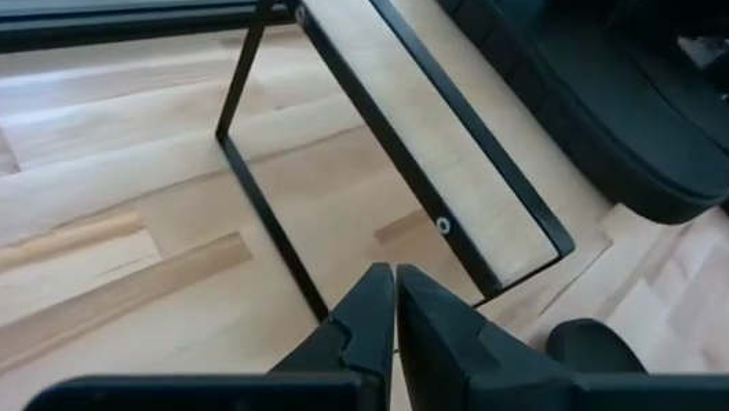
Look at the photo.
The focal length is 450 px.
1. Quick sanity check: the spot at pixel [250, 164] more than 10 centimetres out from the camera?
yes
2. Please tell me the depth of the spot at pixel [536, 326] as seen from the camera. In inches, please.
14 inches
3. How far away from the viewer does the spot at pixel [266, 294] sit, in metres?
0.28 metres
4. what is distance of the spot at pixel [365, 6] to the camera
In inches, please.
9 inches
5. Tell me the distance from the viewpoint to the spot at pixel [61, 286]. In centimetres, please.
24 centimetres
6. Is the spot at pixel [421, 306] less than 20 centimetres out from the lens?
yes
